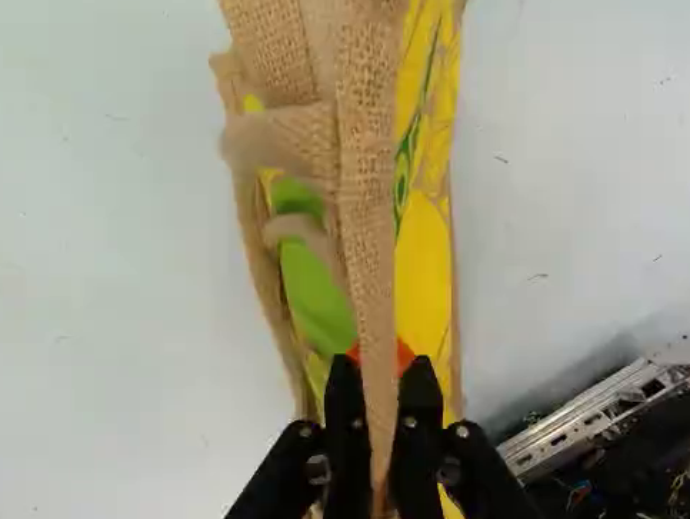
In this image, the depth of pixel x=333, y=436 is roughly twelve centimetres.
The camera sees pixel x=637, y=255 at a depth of forty-two centimetres.
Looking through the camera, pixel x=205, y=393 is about forty-seven centimetres away.
